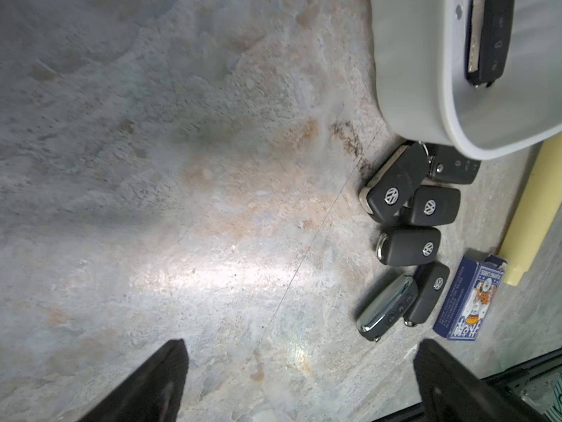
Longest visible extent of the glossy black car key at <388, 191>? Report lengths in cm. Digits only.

6.6

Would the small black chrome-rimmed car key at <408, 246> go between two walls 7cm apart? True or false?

True

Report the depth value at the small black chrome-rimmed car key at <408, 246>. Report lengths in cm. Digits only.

21.2

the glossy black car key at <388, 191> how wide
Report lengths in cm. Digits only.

3.3

